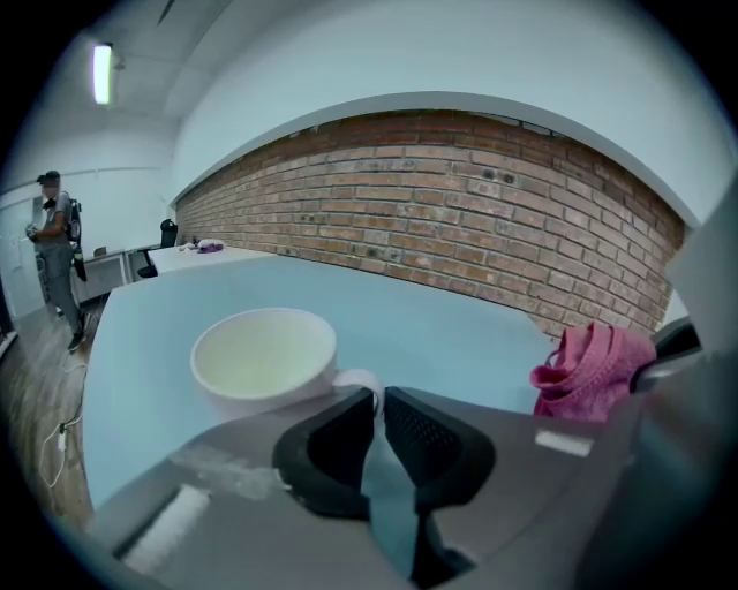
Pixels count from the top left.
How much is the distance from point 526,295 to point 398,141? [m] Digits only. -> 0.73
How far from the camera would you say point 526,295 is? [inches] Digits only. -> 20
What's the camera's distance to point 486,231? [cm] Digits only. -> 50
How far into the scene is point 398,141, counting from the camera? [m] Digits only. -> 0.52
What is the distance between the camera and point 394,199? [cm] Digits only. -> 60
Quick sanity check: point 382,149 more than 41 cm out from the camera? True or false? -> True.
